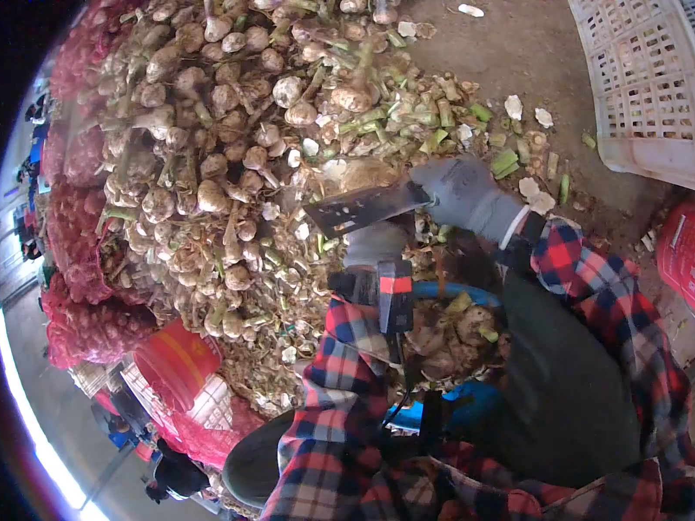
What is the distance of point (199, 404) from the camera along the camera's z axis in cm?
76.0

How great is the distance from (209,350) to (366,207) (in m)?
0.76

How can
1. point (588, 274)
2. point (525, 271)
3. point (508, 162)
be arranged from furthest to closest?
1. point (508, 162)
2. point (525, 271)
3. point (588, 274)

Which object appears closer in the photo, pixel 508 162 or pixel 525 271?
pixel 525 271

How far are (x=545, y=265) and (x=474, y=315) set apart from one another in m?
0.15

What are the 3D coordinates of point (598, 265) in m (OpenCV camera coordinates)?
(0.238, 0.005, 0.171)

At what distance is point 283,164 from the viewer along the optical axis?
48.7 centimetres

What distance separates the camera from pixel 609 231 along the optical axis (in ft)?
1.06

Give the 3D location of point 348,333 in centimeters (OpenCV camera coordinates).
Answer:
(0.0, 7.2, 25.7)

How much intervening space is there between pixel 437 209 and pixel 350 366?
18.9 centimetres

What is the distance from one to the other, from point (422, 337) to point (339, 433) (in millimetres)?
169

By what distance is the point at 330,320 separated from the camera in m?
0.28

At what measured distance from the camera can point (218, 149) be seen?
42.8 centimetres

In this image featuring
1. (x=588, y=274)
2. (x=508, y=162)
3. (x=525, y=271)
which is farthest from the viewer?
(x=508, y=162)

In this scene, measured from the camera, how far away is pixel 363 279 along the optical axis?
27.2cm

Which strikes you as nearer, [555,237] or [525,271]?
[555,237]

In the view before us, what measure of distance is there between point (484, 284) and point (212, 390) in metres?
0.99

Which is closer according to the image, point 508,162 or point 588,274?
point 588,274

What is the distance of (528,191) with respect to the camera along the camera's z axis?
0.35 m

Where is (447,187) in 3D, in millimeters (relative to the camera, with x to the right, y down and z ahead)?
(96, -73, 243)

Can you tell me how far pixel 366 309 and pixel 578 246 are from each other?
22.8 cm

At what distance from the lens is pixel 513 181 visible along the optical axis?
0.36 m

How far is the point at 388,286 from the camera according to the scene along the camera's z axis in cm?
23.6
